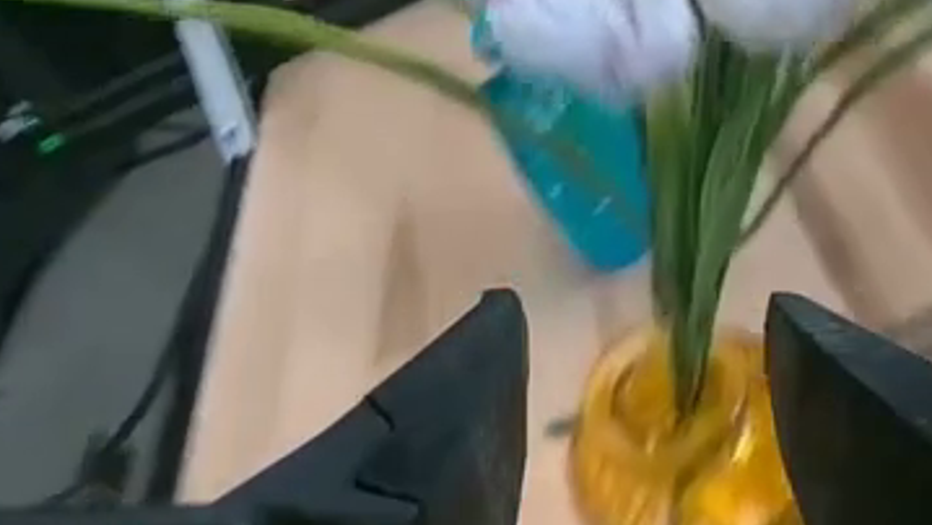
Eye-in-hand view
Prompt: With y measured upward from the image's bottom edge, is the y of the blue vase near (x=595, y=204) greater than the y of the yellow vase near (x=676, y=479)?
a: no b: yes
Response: b: yes

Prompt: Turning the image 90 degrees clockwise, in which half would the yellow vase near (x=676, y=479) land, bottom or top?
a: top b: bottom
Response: b: bottom

